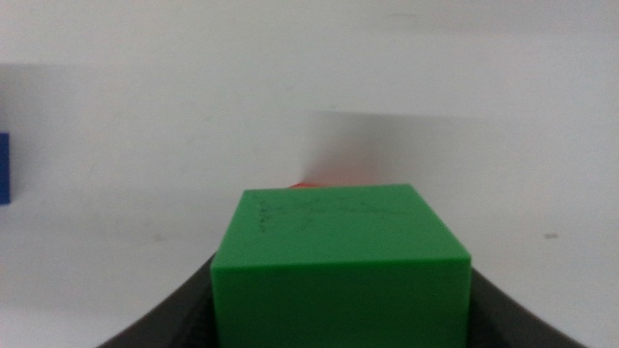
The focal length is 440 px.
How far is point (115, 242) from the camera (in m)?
0.293
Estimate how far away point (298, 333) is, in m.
0.086
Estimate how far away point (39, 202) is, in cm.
29.6
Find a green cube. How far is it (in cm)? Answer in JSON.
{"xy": [340, 261], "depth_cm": 8.4}
